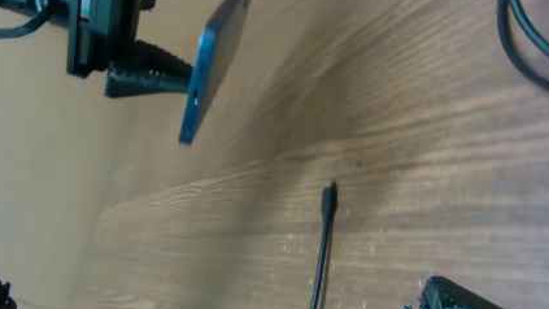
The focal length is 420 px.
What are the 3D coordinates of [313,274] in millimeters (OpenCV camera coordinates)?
(28, 91, 329)

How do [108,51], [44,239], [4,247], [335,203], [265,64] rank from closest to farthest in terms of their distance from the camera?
1. [108,51]
2. [335,203]
3. [265,64]
4. [4,247]
5. [44,239]

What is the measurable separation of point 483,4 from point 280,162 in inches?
8.20

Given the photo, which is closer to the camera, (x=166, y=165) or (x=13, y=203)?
(x=166, y=165)

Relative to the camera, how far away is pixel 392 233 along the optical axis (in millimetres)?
287

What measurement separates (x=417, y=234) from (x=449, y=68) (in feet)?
0.372

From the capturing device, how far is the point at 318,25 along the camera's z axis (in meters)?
0.448

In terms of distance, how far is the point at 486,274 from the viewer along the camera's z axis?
234mm

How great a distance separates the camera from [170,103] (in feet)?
2.507

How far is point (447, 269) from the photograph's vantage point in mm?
251

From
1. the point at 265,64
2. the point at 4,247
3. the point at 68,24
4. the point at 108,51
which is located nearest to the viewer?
the point at 68,24

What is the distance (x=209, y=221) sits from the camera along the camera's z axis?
0.487 metres

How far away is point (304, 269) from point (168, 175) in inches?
14.42

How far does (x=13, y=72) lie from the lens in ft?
2.703

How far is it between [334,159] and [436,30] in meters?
0.122

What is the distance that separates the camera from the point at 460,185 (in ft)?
0.862

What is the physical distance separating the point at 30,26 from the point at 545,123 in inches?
12.30

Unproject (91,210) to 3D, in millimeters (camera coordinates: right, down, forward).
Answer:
(-412, 128, 907)

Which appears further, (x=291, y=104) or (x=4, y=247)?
(x=4, y=247)

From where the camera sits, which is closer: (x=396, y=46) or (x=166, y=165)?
(x=396, y=46)

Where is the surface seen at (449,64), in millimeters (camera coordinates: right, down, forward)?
(116, -61, 298)

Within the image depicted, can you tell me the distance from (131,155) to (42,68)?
283 mm

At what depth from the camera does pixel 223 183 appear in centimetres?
49.2
